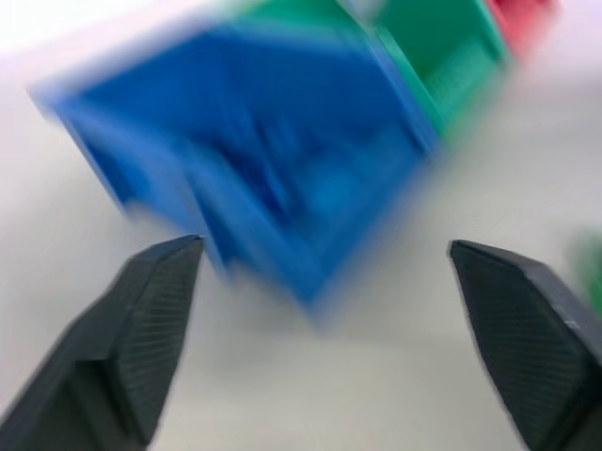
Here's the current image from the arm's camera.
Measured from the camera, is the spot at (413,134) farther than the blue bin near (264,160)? no
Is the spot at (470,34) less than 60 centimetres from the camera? yes
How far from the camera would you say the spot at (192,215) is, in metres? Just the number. 0.170
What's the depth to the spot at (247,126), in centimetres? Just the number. 25.0
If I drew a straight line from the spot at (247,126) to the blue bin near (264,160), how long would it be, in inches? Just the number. 1.5
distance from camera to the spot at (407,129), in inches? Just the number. 7.2
